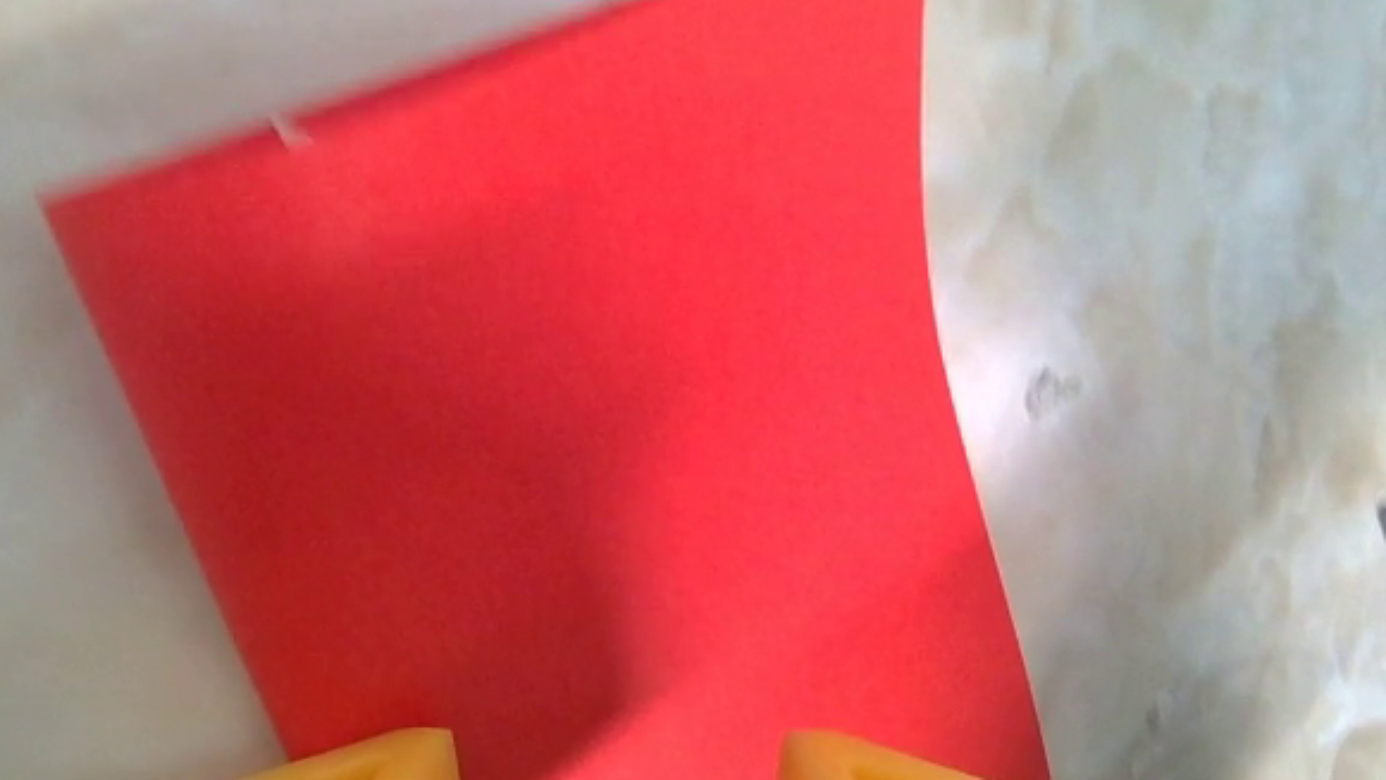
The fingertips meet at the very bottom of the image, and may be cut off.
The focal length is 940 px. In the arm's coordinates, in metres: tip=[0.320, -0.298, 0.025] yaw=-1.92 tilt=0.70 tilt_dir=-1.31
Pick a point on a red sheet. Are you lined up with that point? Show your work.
Red sheet: pixel (535, 380)
Where the gripper would land if lowered vertically: (558, 736)
Gap right in the picture: about -0.004 m
Gap up in the picture: about 0.039 m
Picture right, in the arm's axes = (cos(yaw), sin(yaw)) = (cos(-1.92), sin(-1.92)) = (-0.342, -0.940)
Picture up, in the arm's axes = (-sin(yaw), cos(yaw)) = (0.940, -0.342)
Move = gap right * picture right + gap up * picture up = -0.004 * (-0.342, -0.940) + 0.039 * (0.940, -0.342) = (0.038, -0.010) m
Target = tip + move = (0.320, -0.298) + (0.038, -0.010) = (0.358, -0.308) m
Length of the move = sqrt(0.038^2 + (-0.010)^2) = 0.039 m
Lined up (within 0.02 m)? 0.039 >= 0.02, so no
